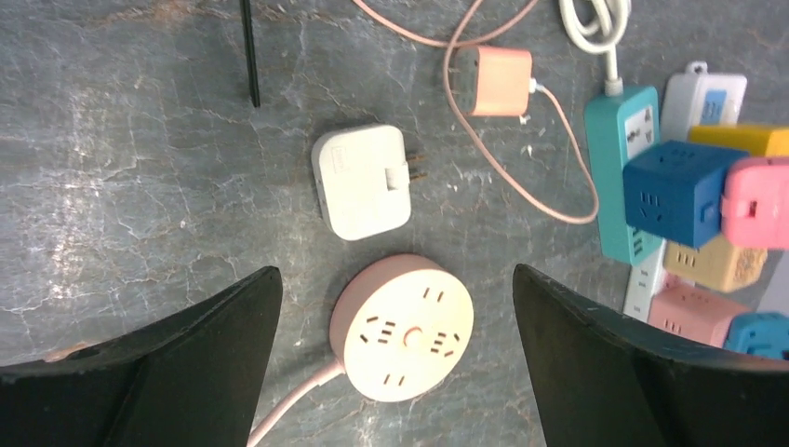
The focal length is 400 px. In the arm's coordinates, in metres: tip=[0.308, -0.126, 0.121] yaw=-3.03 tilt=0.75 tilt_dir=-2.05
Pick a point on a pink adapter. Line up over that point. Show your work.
Pink adapter: at (755, 209)
Spot straight below the gripper: (311, 209)
Error right in the image ≈ 0.280 m
Error up in the image ≈ -0.008 m
Image right, in the arm's axes = (cos(yaw), sin(yaw)) = (cos(-3.03), sin(-3.03)) = (-0.994, -0.111)
Image up, in the arm's axes = (-sin(yaw), cos(yaw)) = (0.111, -0.994)
Move = error right · image right + error up · image up = 0.280 · (-0.994, -0.111) + (-0.008) · (0.111, -0.994) = (-0.279, -0.023) m
New position = tip + move = (0.308, -0.126) + (-0.279, -0.023) = (0.029, -0.149) m
Length of the move = √((-0.279)² + (-0.023)²) = 0.280 m
Lined up to begin with (within 0.02 m)? 0.280 ≥ 0.02, so no
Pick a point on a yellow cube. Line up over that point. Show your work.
Yellow cube: at (724, 265)
Spot straight below the gripper: (311, 209)
Error right in the image ≈ 0.333 m
Error up in the image ≈ -0.072 m
Image right, in the arm's axes = (cos(yaw), sin(yaw)) = (cos(-3.03), sin(-3.03)) = (-0.994, -0.111)
Image up, in the arm's axes = (-sin(yaw), cos(yaw)) = (0.111, -0.994)
Move = error right · image right + error up · image up = 0.333 · (-0.994, -0.111) + (-0.072) · (0.111, -0.994) = (-0.339, 0.035) m
New position = tip + move = (0.308, -0.126) + (-0.339, 0.035) = (-0.031, -0.091) m
Length of the move = √((-0.339)² + 0.035²) = 0.341 m
Lined up to begin with (within 0.02 m)? 0.341 ≥ 0.02, so no
